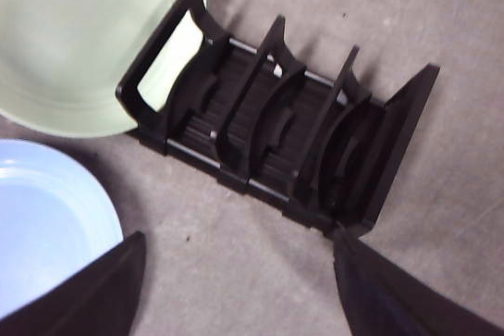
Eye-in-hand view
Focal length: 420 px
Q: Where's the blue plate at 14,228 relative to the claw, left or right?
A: For the blue plate at 14,228, it's left.
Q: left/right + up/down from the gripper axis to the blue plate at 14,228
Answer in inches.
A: You'd move 6.5 in left and 3.9 in down.
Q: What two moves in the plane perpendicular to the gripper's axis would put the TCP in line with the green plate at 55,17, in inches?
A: Shift 4.9 in left and 2.0 in up.
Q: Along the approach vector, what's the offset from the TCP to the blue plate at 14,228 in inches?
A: Still 6.4 in.
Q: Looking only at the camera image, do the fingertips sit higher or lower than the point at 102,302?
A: In the camera image, the fingertips appear higher than the point at 102,302.
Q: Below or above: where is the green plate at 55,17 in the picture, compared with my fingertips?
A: In the picture, the green plate at 55,17 is above the fingertips.
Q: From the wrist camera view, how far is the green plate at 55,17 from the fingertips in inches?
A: I'd put it at 9.2 in.
